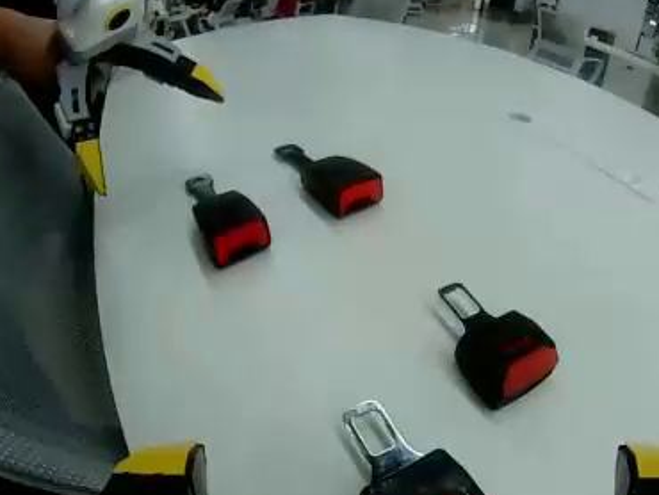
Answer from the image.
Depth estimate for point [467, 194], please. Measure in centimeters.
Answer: 40.3
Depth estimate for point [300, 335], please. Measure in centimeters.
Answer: 25.0
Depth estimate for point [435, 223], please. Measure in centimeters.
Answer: 35.5
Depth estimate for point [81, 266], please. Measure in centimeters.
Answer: 33.3
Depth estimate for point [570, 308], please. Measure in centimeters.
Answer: 25.6
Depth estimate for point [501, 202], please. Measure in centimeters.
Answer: 39.4
